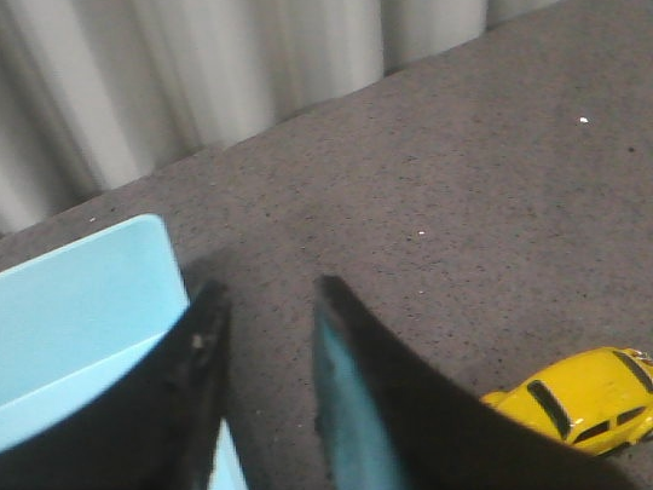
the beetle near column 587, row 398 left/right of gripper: Right
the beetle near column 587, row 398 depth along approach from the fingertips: 13.8 cm
